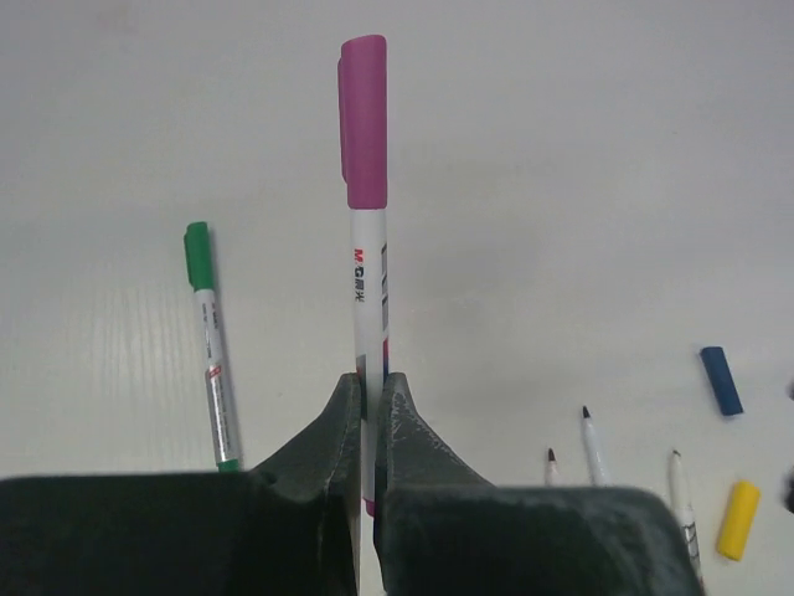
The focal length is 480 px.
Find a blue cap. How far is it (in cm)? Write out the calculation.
Pixel: (712, 354)
Edges: (710, 347), (732, 415)
Size in pixels = √((732 - 710)² + (415 - 347)²) = 71 px
Physical size ≈ 4.1 cm
Distance = focal length · physical size / size in pixels = 480 · 4.1 / 71 = 27.7 cm
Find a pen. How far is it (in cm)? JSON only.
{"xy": [196, 236], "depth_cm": 27.3}
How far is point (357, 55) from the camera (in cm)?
11.4
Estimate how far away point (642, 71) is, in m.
0.373
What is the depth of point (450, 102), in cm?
33.9
